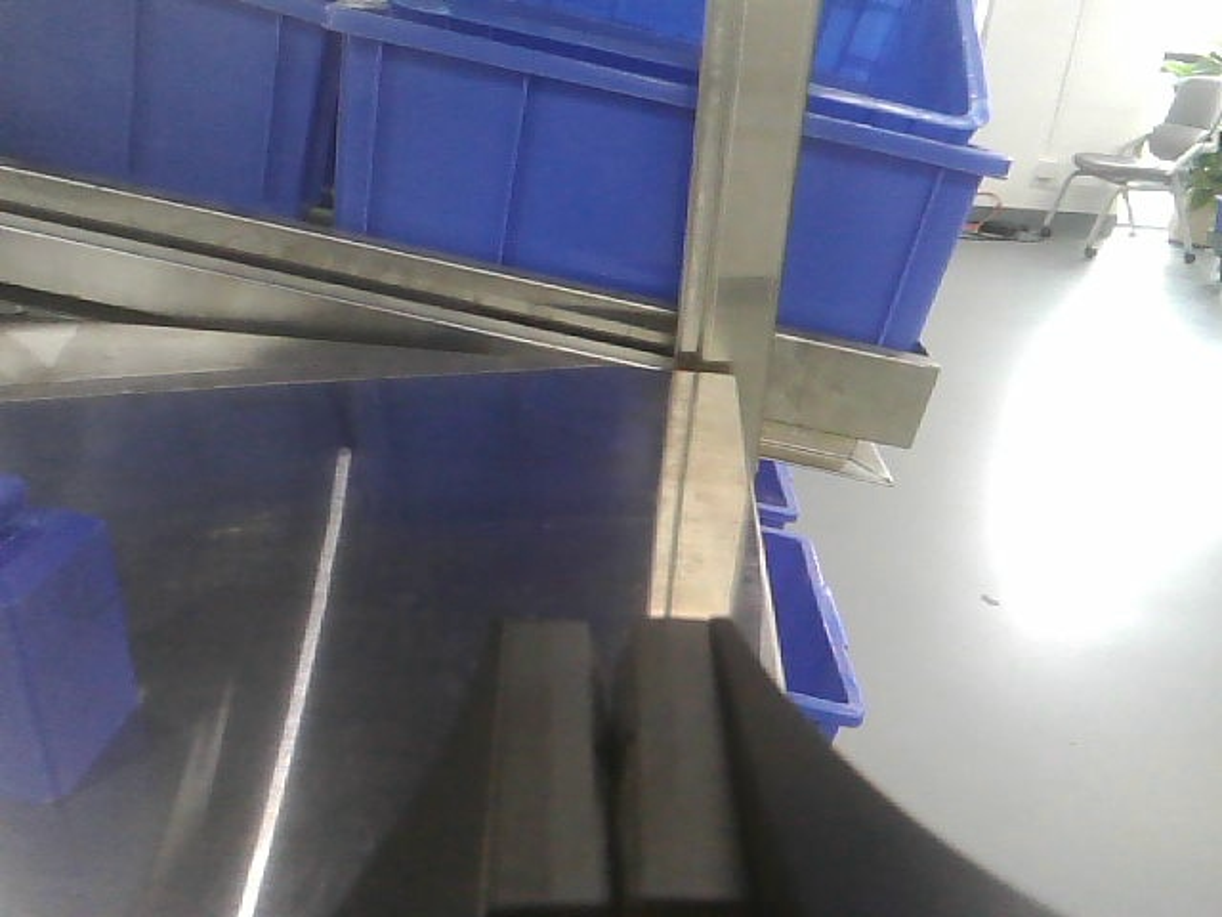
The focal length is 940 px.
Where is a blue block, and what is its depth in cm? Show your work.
Pixel: (65, 660)
Edge pixels: (68, 512), (68, 793)
Size in pixels = 793 - 512 = 281 px
Actual size ≈ 7.9 cm
Depth = focal length · actual size / size in pixels = 940 · 7.9 / 281 = 26.4 cm
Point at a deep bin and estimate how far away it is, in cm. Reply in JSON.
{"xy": [197, 100], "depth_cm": 70.6}
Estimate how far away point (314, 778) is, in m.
0.278
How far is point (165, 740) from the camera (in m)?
0.287
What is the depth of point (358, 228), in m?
0.692
